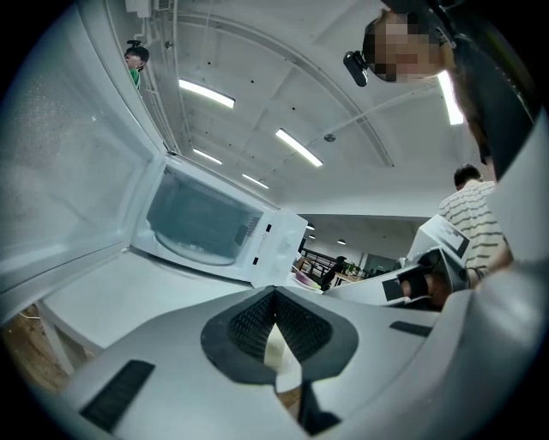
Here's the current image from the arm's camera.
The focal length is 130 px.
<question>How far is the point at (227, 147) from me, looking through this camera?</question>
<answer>4.80 meters</answer>
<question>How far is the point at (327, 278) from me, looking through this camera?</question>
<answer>2.42 meters</answer>
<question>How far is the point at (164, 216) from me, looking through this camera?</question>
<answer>0.40 meters</answer>
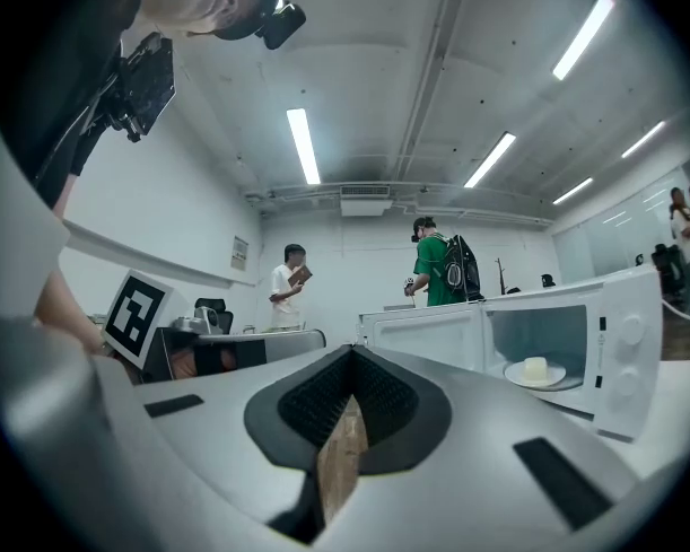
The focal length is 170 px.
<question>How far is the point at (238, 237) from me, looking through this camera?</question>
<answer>2.67 meters</answer>
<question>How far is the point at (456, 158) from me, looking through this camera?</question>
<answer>2.58 meters</answer>
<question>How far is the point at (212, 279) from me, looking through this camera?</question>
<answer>2.14 meters</answer>
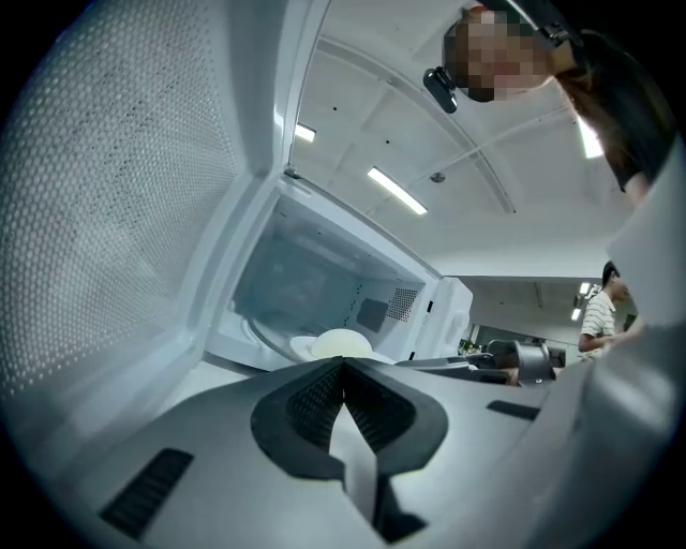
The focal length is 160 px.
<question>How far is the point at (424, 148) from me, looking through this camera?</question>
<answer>2.17 meters</answer>
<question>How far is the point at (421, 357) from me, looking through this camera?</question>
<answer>0.26 meters</answer>
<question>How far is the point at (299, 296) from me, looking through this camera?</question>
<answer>0.43 meters</answer>
